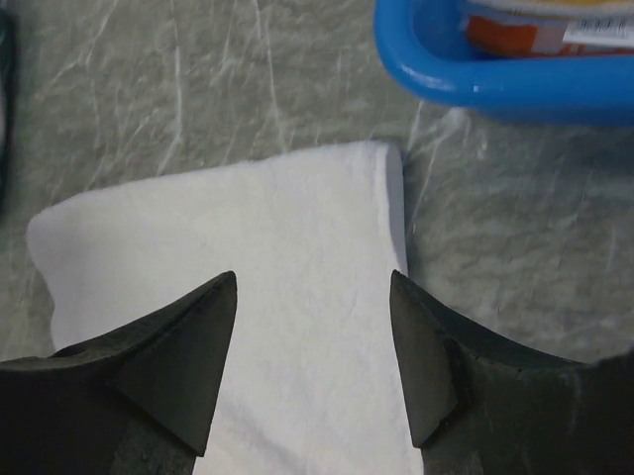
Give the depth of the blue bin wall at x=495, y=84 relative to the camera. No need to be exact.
15 centimeters
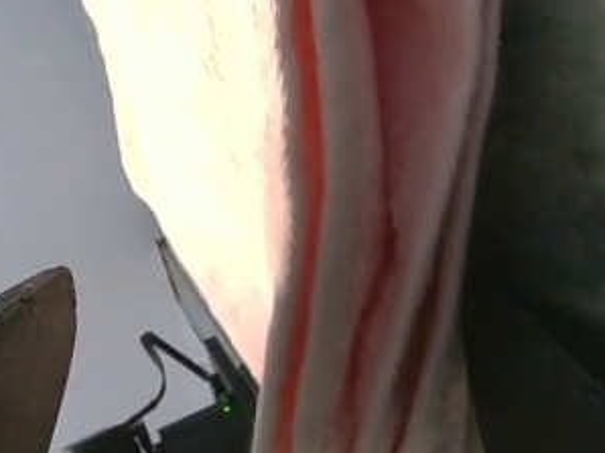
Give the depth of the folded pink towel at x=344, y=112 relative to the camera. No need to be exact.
10 centimeters
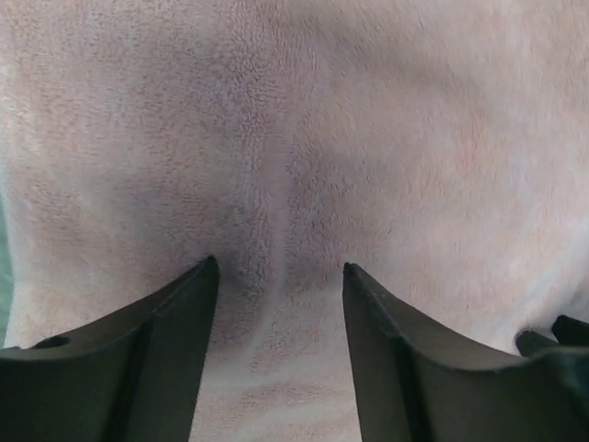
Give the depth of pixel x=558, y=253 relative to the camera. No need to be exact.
21 centimeters
